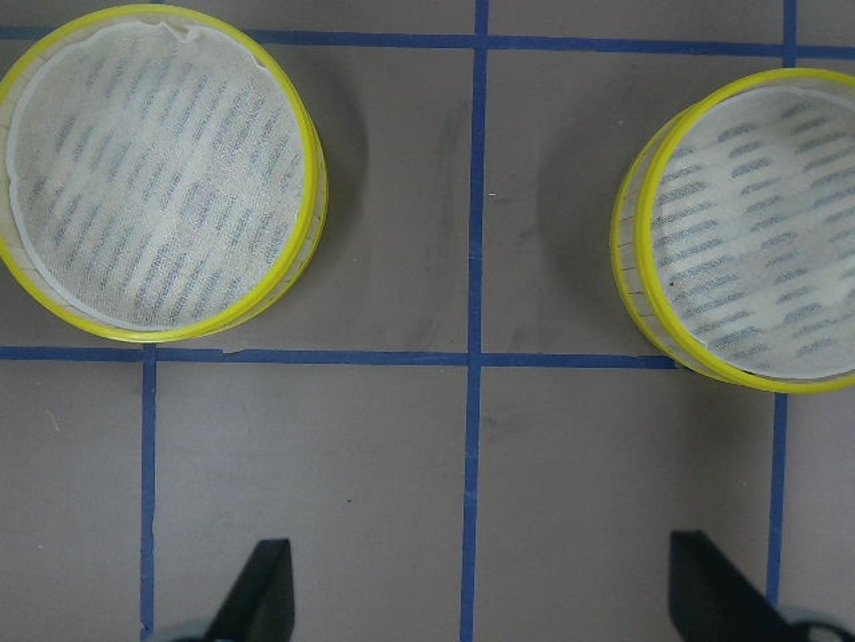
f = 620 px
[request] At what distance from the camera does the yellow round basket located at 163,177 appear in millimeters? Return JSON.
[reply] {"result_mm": 417}
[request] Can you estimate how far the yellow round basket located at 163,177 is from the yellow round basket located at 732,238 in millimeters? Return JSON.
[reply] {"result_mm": 406}
